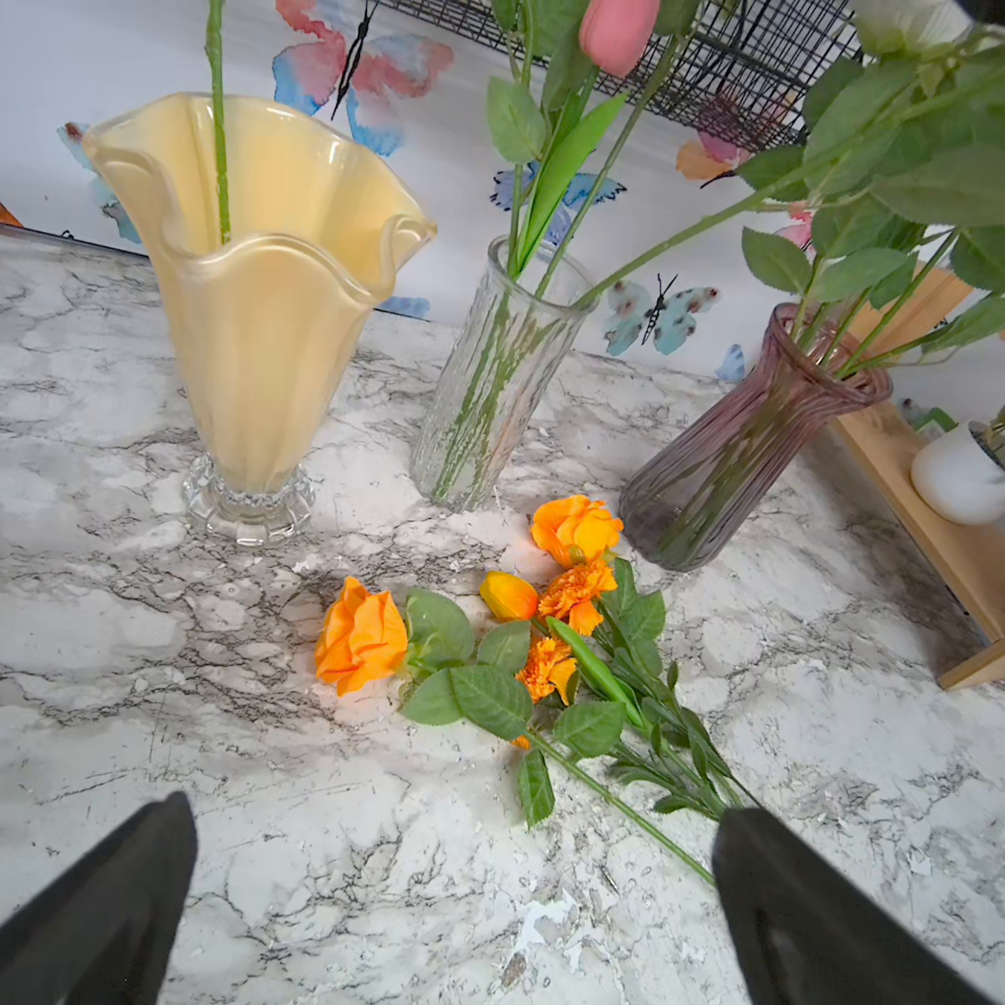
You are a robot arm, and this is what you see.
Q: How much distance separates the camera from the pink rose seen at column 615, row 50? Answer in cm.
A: 29.5 centimetres.
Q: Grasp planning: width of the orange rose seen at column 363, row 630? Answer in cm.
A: 5.3 centimetres.
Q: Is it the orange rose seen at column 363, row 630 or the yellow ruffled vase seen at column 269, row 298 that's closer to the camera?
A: The yellow ruffled vase.
